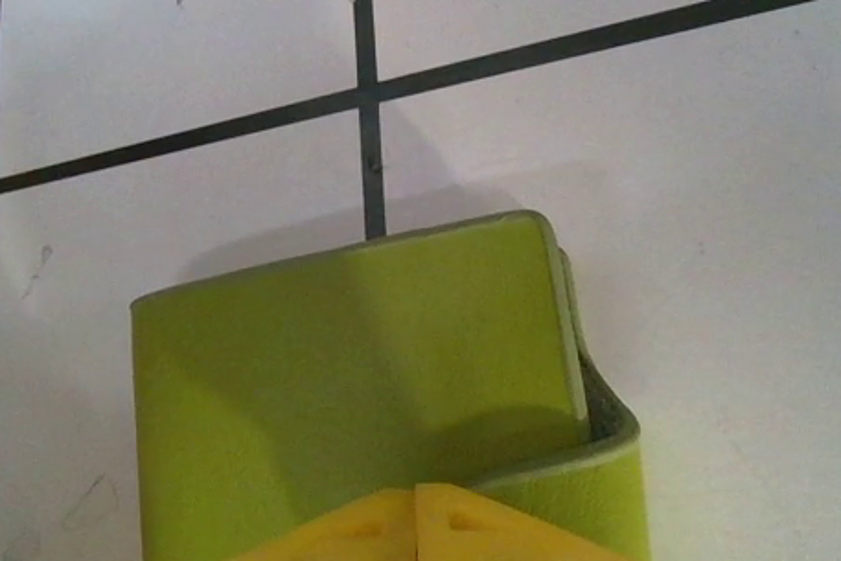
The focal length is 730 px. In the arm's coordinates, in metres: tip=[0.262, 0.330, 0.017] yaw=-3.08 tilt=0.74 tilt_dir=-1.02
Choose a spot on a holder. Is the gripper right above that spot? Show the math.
Holder: at (348, 377)
Spot straight below the gripper: (451, 516)
Error right in the image ≈ -0.009 m
Error up in the image ≈ 0.020 m
Image right, in the arm's axes = (cos(yaw), sin(yaw)) = (cos(-3.08), sin(-3.08)) = (-0.998, -0.062)
Image up, in the arm's axes = (-sin(yaw), cos(yaw)) = (0.062, -0.998)
Move = error right × image right + error up × image up = -0.009 × (-0.998, -0.062) + 0.020 × (0.062, -0.998) = (0.010, -0.019) m
Goal = tip + move = (0.262, 0.330) + (0.010, -0.019) = (0.272, 0.311) m
Length of the move = √(0.010² + (-0.019)²) = 0.021 m
Lined up (within 0.02 m)? 0.021 ≥ 0.02, so no
